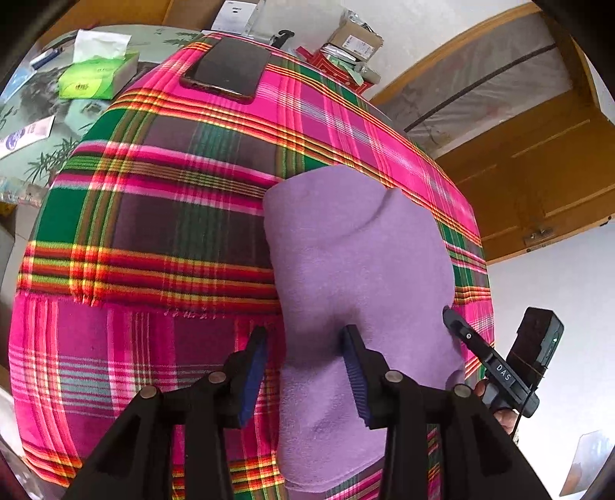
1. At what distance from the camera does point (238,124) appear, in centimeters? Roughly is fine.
about 17 cm
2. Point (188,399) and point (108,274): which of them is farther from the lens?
point (108,274)
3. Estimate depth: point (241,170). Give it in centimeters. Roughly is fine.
about 16 cm
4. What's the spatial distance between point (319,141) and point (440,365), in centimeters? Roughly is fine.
about 26 cm
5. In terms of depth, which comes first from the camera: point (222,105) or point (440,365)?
point (222,105)
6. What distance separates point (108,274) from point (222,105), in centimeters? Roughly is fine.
about 17 cm
